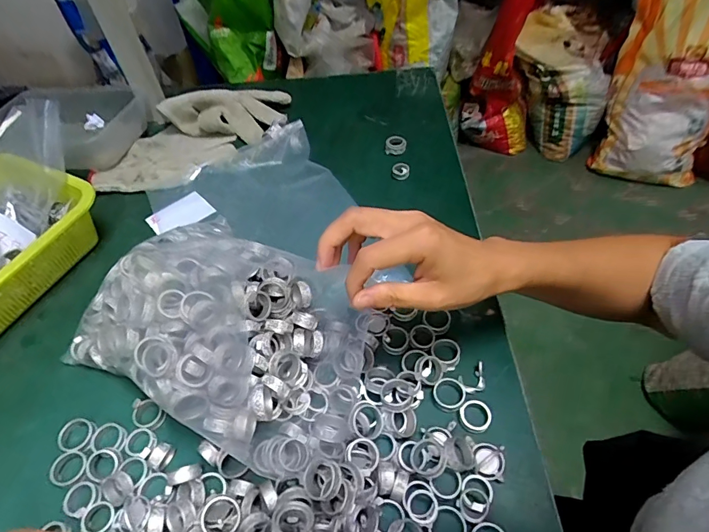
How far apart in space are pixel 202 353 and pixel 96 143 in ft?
1.394

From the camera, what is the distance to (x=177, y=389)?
309 millimetres

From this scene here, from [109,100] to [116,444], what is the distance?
0.538m

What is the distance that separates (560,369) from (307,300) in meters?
1.014

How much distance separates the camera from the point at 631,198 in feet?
4.984

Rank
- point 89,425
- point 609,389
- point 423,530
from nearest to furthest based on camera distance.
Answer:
point 423,530
point 89,425
point 609,389

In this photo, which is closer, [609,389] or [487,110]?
[609,389]

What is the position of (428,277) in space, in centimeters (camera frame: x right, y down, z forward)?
(4.9, 0.8, 28.1)

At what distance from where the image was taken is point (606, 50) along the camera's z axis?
146.8cm

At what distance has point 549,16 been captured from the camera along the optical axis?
4.996ft

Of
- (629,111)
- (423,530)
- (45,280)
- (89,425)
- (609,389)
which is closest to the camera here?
(423,530)

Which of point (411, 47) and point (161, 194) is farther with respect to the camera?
point (411, 47)

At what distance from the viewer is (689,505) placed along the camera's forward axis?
228mm

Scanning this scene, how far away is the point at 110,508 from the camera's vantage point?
0.326 m

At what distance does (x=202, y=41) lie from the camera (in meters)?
1.609

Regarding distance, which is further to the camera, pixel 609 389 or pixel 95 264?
pixel 609 389

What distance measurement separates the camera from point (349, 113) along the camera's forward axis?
2.063ft

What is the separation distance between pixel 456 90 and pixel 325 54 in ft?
1.701

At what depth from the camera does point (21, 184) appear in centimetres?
49.6

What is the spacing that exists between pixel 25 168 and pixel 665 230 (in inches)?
72.67

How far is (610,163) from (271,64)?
130.5cm

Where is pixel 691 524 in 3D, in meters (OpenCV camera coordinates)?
(0.177, 0.135, 0.221)

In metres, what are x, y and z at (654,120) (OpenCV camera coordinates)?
(0.996, -0.483, 1.397)
